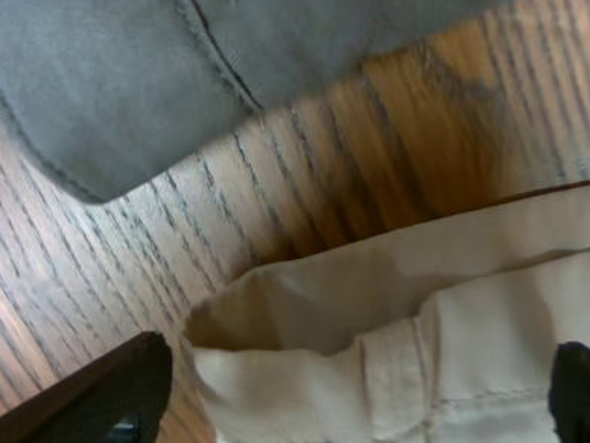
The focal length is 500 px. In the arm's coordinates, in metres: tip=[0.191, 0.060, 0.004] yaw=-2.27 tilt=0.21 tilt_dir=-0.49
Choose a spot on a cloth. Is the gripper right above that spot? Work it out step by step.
Cloth: pixel (373, 346)
Where the gripper would land: (358, 353)
Offset right in the picture ≈ 0.003 m
Offset up in the picture ≈ 0.001 m
Picture right, in the arm's axes = (cos(yaw), sin(yaw)) = (cos(-2.27), sin(-2.27)) = (-0.644, -0.765)
Picture up, in the arm's axes = (-sin(yaw), cos(yaw)) = (0.765, -0.644)
Move = offset right × picture right + offset up × picture up = 0.003 × (-0.644, -0.765) + 0.001 × (0.765, -0.644) = (-0.001, -0.003) m
Target = tip + move = (0.191, 0.060) + (-0.001, -0.003) = (0.190, 0.057) m
Distance to move = √((-0.001)² + (-0.003)²) = 0.003 m
Lined up (within 0.02 m)? 0.003 < 0.02, so yes
